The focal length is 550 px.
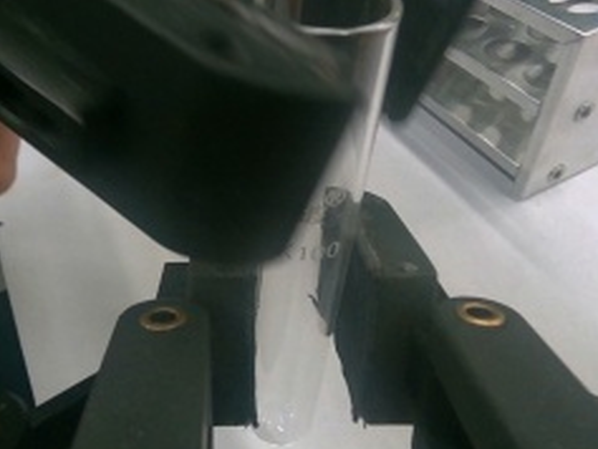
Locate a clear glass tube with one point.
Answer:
[319,203]

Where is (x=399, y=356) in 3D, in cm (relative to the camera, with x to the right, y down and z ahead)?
(1.4, 1.9, 8.1)

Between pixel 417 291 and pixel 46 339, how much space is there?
170 millimetres

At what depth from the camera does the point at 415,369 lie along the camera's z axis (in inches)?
3.18

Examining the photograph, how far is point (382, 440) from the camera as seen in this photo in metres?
0.17

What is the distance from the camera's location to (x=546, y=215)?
0.23 meters

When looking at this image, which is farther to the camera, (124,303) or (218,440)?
(124,303)

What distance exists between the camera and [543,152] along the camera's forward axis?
21.9 cm

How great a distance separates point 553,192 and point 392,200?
6.6cm

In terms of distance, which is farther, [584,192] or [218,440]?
[584,192]

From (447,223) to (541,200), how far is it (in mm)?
41

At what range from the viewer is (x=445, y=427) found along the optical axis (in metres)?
0.07

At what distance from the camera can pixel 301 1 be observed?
7.4cm

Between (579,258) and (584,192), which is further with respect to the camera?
(584,192)

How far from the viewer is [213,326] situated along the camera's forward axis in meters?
0.08

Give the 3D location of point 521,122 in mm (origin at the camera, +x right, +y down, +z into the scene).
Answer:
(84, -39, 219)

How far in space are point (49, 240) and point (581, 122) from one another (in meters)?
0.22

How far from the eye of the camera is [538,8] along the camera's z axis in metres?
0.20
